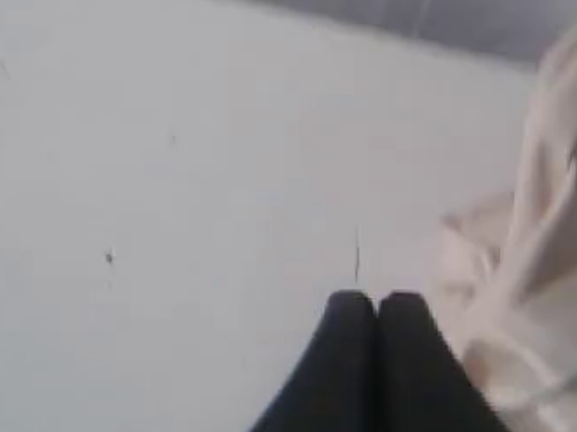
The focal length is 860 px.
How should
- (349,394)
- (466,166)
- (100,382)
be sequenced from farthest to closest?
(466,166) → (100,382) → (349,394)

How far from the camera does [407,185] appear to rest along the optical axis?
0.520 m

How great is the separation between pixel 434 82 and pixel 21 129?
28.8 cm

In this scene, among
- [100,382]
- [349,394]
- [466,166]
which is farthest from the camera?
[466,166]

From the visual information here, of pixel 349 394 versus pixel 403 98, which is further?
pixel 403 98

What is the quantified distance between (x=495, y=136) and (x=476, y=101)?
0.042 meters

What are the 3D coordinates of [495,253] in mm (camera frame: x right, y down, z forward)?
(117, 21, 481)

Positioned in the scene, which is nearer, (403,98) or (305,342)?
(305,342)

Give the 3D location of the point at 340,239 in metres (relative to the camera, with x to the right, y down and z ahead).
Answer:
(0.029, 0.013, 0.476)

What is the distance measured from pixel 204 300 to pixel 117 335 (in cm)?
4.4

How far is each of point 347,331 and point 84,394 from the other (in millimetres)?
305

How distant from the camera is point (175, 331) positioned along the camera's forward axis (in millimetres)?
415

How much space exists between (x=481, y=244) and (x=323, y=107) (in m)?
0.147

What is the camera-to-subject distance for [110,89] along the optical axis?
54.0cm

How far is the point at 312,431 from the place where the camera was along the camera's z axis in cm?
8.4

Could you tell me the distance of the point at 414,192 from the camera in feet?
1.692

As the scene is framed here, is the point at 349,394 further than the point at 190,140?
No

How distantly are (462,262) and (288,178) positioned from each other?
112 millimetres

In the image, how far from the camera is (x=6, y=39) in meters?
0.561

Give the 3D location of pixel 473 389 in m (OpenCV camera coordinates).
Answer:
(0.019, 0.018, 0.091)

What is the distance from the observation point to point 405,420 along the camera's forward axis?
0.086 metres

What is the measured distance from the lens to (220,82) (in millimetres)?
562

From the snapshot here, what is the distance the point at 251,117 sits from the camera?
54.0 cm
